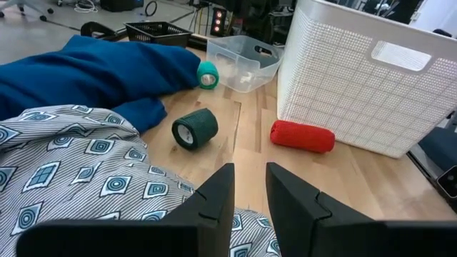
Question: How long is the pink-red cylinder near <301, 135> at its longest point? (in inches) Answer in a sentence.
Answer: Tip to tip, the pink-red cylinder near <301, 135> measures about 4.3 in.

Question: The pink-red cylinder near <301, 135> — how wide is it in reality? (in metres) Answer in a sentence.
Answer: For the pink-red cylinder near <301, 135>, the width is 0.042 m.

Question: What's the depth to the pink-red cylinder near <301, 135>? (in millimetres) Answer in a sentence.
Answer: From where the picture was taken, the pink-red cylinder near <301, 135> is about 377 mm away.

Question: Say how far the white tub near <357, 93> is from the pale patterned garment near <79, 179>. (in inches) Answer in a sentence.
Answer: Measured in 3D, the distance from the white tub near <357, 93> to the pale patterned garment near <79, 179> is 15.4 in.

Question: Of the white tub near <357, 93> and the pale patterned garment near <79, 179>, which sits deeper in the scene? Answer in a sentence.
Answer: Of the two, the white tub near <357, 93> and the pale patterned garment near <79, 179>, the farther is the white tub.

